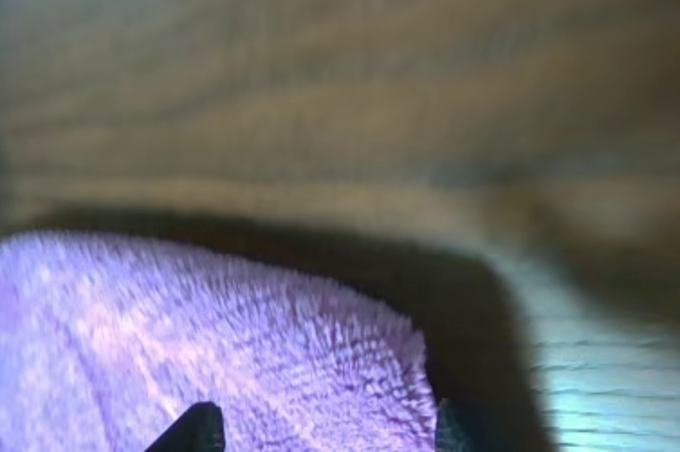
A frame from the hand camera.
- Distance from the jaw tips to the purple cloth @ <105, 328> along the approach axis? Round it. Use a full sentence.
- The gripper's remaining advance to be level with the purple cloth @ <105, 328> is 0.09 m.
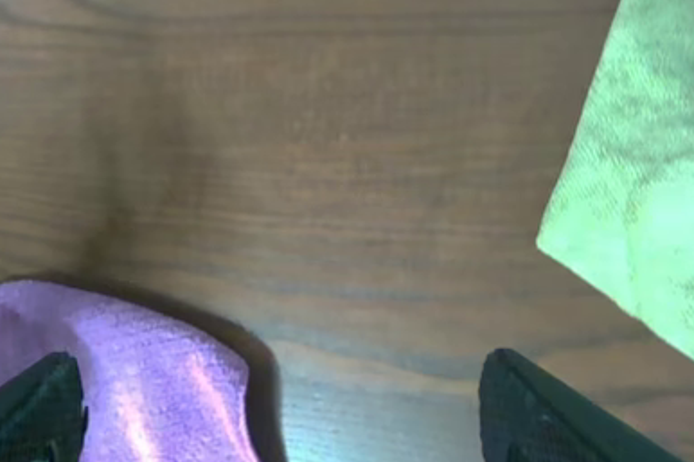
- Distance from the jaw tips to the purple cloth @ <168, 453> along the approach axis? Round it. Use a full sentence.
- The gripper's remaining advance to be level with the purple cloth @ <168, 453> is 0.16 m.
